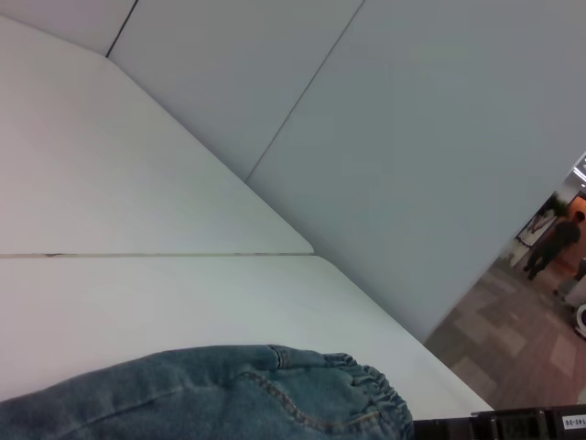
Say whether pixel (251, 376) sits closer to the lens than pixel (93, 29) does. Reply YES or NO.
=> YES
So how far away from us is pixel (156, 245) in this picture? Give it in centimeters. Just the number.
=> 53.5
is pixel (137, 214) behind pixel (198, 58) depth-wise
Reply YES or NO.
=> NO
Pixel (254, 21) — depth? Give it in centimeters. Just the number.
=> 90.6
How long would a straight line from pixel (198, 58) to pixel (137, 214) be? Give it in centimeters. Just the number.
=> 48.3
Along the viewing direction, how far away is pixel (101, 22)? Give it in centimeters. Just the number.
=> 102.1
